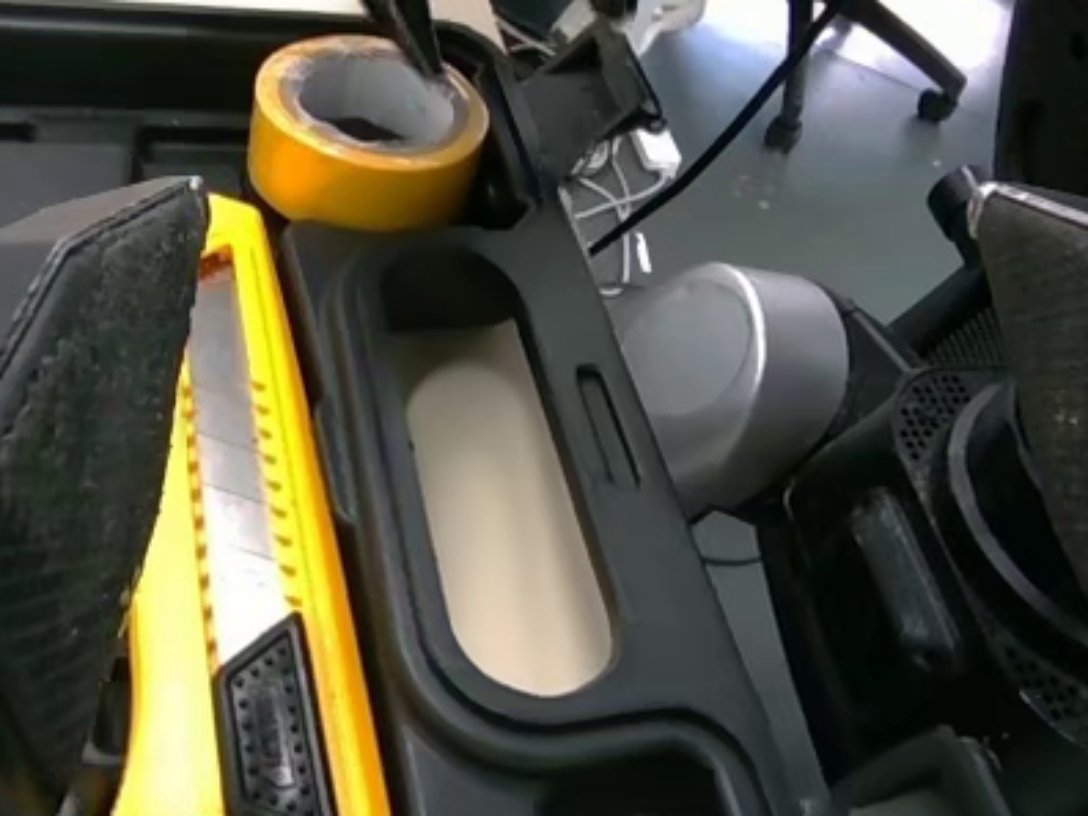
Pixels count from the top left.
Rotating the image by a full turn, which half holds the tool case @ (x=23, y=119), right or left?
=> Left
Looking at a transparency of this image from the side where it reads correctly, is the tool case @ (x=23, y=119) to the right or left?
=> Left
